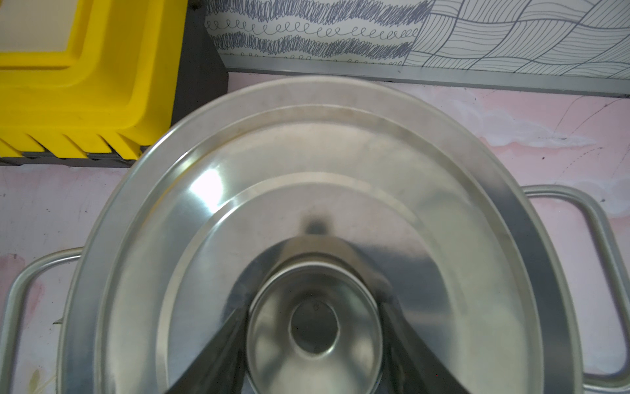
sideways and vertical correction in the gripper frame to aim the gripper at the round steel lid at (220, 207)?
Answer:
Left by 5 centimeters, up by 3 centimeters
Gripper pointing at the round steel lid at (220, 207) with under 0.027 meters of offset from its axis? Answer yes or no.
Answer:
No
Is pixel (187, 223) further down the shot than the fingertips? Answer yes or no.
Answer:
No
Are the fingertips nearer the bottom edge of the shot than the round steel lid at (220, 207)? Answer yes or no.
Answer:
Yes
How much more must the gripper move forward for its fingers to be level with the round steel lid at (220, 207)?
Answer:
4 centimeters
